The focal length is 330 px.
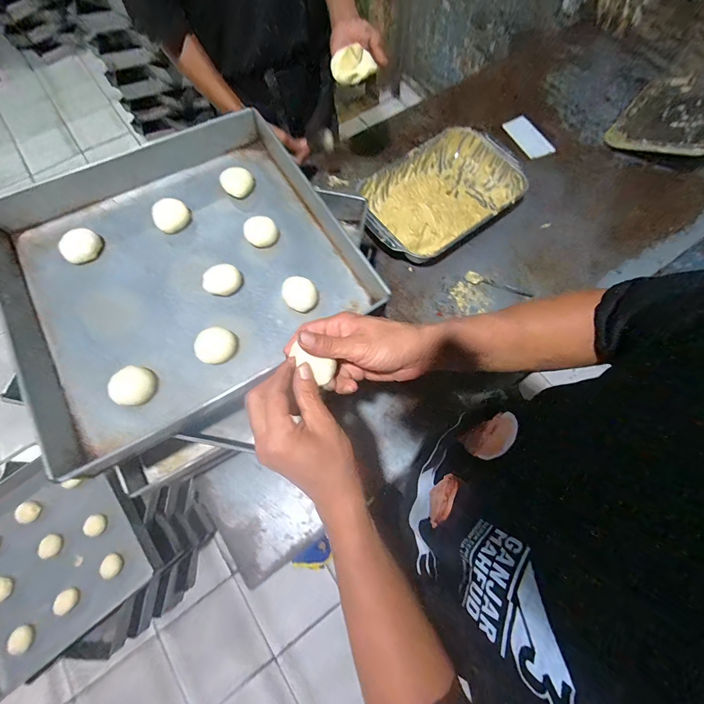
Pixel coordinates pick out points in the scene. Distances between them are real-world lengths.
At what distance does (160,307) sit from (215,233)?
0.15 metres

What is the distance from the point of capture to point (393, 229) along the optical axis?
2.614 feet

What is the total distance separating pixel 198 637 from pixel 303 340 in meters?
1.42

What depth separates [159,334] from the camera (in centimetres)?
49.9

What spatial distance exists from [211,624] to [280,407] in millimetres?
1334

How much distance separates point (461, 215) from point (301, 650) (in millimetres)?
1516

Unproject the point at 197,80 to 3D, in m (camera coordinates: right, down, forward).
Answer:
(-0.332, -0.582, 0.712)

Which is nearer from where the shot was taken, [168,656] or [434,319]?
[434,319]

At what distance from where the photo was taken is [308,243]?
0.55 meters

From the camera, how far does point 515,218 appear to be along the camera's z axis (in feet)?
2.74

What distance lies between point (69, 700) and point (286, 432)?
5.328 feet

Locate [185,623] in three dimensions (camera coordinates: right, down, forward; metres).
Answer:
(-0.603, 0.979, 1.198)

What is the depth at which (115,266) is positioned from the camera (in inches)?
20.69

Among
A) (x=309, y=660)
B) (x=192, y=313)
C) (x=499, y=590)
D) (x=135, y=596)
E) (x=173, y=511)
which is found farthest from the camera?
(x=309, y=660)

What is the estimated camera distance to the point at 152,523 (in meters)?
0.94

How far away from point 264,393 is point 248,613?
1.30m

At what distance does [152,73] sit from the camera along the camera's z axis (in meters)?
1.54

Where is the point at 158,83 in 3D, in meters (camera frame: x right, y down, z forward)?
(-0.924, -1.280, 1.582)

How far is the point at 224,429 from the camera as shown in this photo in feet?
1.64

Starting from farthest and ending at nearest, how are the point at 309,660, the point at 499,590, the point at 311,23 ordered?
1. the point at 309,660
2. the point at 311,23
3. the point at 499,590

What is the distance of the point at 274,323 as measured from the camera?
499 mm

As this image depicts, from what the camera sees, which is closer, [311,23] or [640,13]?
[311,23]

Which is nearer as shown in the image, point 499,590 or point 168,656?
point 499,590
